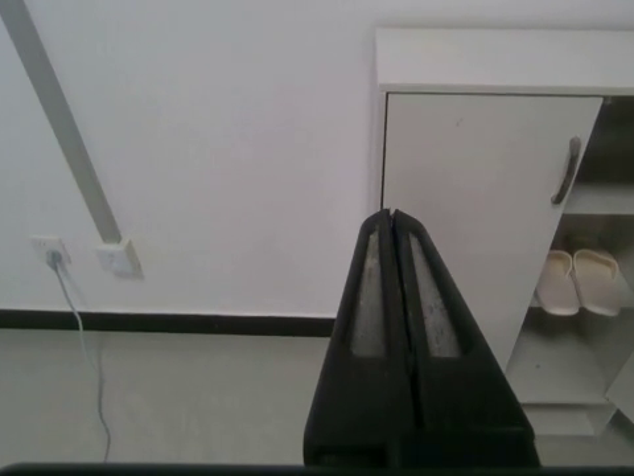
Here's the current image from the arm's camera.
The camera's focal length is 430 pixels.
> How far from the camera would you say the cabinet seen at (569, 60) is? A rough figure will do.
50 centimetres.
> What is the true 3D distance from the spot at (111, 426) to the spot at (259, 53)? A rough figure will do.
84 centimetres.
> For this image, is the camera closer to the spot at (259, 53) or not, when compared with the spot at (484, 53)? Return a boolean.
False
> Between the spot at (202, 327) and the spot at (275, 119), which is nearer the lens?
The spot at (275, 119).
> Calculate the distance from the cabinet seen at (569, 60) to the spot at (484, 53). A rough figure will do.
10 centimetres.
